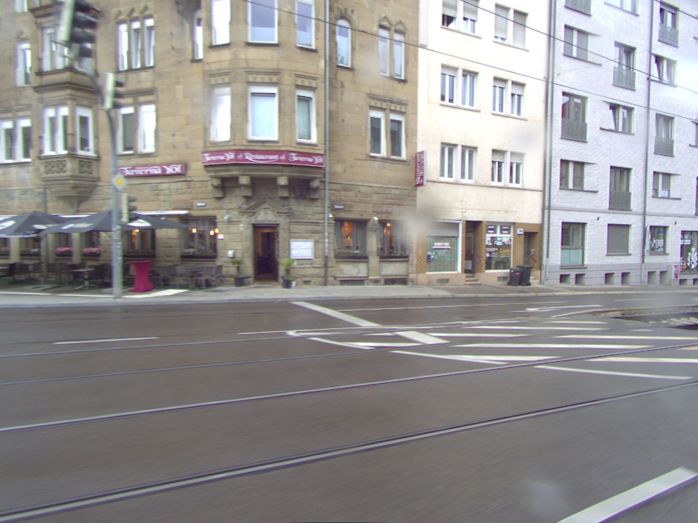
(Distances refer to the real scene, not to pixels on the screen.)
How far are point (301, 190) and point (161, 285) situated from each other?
6.50m

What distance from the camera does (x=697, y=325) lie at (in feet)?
37.1

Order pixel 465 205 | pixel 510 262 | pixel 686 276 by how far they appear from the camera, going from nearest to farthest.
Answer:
pixel 465 205 < pixel 510 262 < pixel 686 276

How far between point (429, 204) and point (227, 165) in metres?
9.48

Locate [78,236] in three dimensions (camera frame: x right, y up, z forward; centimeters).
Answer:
(-1262, 112, 1980)

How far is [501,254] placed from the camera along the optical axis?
76.6 feet

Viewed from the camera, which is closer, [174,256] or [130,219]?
[130,219]

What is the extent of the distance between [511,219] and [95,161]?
20.7 m

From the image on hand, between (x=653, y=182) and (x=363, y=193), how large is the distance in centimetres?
2179

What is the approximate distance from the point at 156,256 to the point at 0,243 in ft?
30.7

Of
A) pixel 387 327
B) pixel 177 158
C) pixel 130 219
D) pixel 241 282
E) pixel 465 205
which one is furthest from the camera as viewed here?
pixel 465 205

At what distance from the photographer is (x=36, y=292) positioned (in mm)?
13248

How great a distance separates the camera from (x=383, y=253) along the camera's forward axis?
19.7 meters

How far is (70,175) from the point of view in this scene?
18.6 m

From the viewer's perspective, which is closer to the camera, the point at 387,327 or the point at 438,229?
the point at 387,327

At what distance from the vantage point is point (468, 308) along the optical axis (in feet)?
41.8

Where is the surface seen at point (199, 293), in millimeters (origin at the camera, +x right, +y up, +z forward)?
(-4791, -985, 13657)

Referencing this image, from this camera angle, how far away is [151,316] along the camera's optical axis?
30.5 feet

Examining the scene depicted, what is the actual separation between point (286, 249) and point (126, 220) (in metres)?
6.20

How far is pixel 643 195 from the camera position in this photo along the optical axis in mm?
28127

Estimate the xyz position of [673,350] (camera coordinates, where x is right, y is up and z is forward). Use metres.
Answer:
(5.48, -1.45, 7.37)

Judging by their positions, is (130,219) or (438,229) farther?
(438,229)

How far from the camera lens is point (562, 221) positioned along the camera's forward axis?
2737 centimetres
